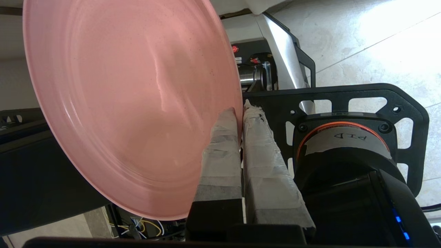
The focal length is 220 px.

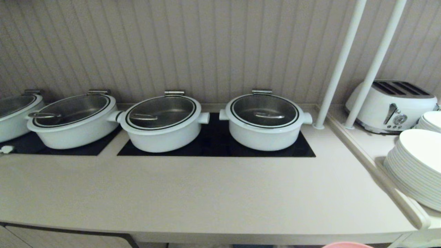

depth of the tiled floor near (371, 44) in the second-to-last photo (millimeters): 830
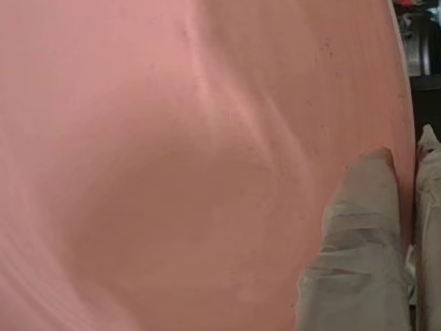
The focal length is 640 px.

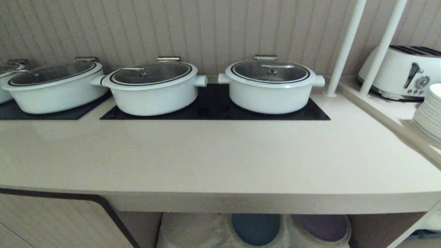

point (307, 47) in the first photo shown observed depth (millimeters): 921
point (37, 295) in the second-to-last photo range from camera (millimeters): 221
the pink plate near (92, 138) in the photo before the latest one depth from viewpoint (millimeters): 215
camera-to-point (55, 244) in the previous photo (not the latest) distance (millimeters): 222
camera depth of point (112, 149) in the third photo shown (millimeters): 213
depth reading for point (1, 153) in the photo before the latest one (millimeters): 223
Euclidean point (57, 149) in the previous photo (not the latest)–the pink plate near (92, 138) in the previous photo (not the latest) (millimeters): 13
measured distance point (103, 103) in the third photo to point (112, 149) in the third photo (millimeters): 15
